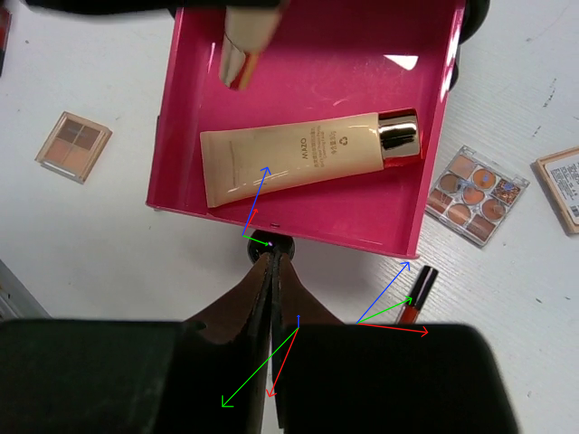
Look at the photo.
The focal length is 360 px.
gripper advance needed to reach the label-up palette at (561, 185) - 5.3 inches
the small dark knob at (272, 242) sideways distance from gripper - 0.2 inches to the left
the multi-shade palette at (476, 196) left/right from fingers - 6.8 inches to the right
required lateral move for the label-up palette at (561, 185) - Right
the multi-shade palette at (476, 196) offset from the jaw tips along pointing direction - 5.4 inches
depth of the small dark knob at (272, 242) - 8.6 inches
